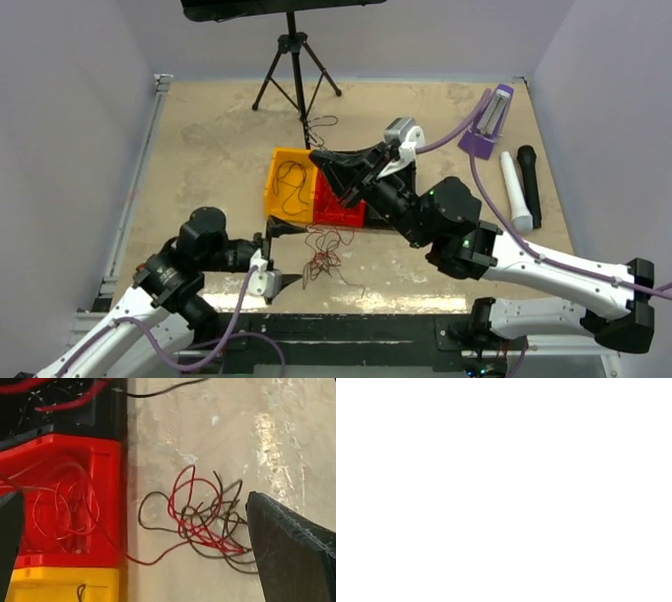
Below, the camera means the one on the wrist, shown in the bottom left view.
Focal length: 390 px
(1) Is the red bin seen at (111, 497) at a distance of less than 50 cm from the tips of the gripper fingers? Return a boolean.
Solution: true
